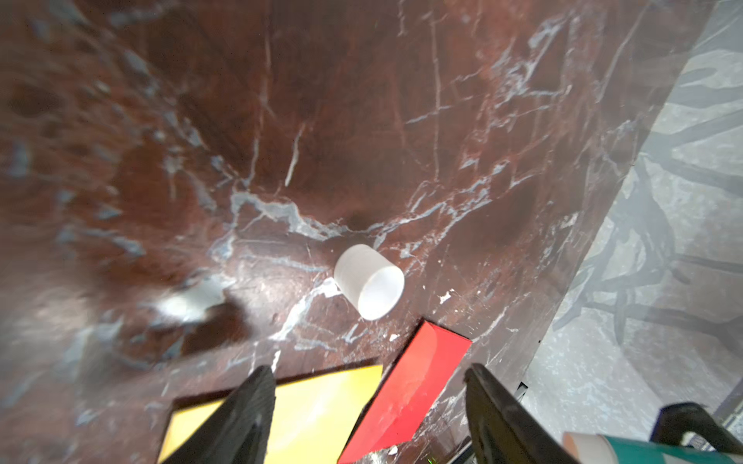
If the arm drove the camera straight at either of the small white cylinder at <370, 279> or the red envelope at the same speed, which would leave more time to stop before impact?
Answer: the red envelope
Is it true that the red envelope is closer to the camera than the small white cylinder at <370, 279>?
Answer: no
